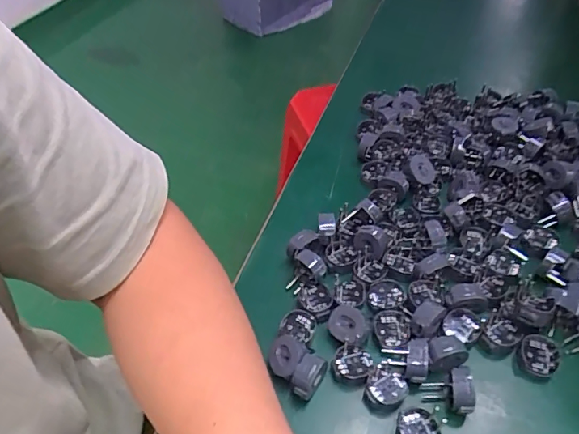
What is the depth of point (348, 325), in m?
0.34
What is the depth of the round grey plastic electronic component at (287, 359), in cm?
32.9
